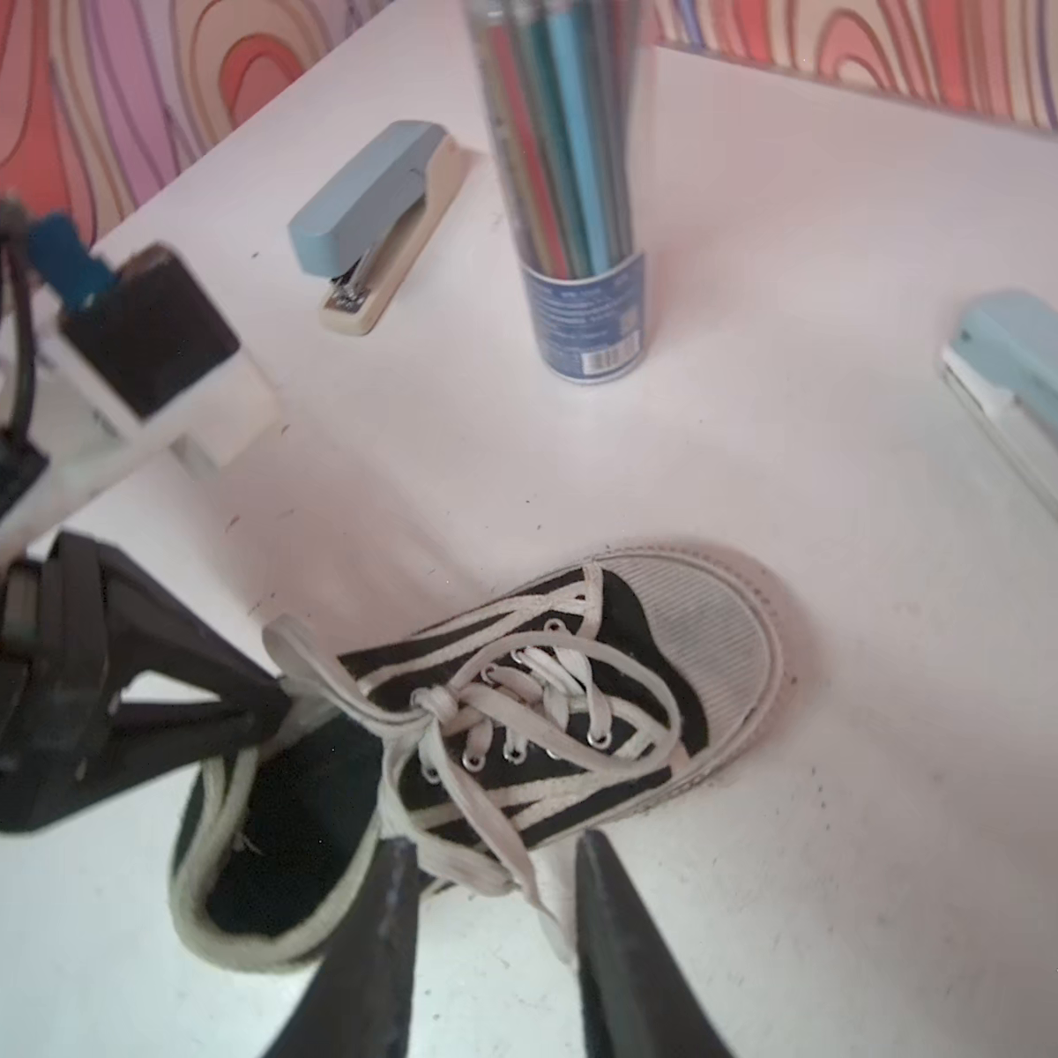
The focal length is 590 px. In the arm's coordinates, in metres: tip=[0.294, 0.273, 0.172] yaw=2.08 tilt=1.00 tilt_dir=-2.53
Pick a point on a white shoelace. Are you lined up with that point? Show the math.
White shoelace: pixel (526, 699)
Going straight down, the gripper lands at: (572, 887)
Gap right in the image ≈ -0.013 m
Gap up in the image ≈ 0.060 m
Image right, in the arm's axes = (cos(yaw), sin(yaw)) = (cos(2.08), sin(2.08)) = (-0.487, 0.873)
Image up, in the arm's axes = (-sin(yaw), cos(yaw)) = (-0.873, -0.487)
Move = gap right · image right + gap up · image up = -0.013 · (-0.487, 0.873) + 0.060 · (-0.873, -0.487) = (-0.046, -0.041) m
Goal = tip + move = (0.294, 0.273) + (-0.046, -0.041) = (0.248, 0.232) m
Length of the move = √((-0.046)² + (-0.041)²) = 0.062 m
Lined up (within 0.02 m)? 0.062 ≥ 0.02, so no
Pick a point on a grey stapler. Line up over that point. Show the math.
Grey stapler: pixel (362, 229)
Going straight down, the gripper lands at: (572, 887)
Gap right in the image ≈ -0.110 m
Gap up in the image ≈ 0.327 m
Image right, in the arm's axes = (cos(yaw), sin(yaw)) = (cos(2.08), sin(2.08)) = (-0.487, 0.873)
Image up, in the arm's axes = (-sin(yaw), cos(yaw)) = (-0.873, -0.487)
Move = gap right · image right + gap up · image up = -0.110 · (-0.487, 0.873) + 0.327 · (-0.873, -0.487) = (-0.232, -0.255) m
Goal = tip + move = (0.294, 0.273) + (-0.232, -0.255) = (0.062, 0.018) m
Length of the move = √((-0.232)² + (-0.255)²) = 0.345 m
Lined up before moving (within 0.02 m)? 0.345 ≥ 0.02, so no
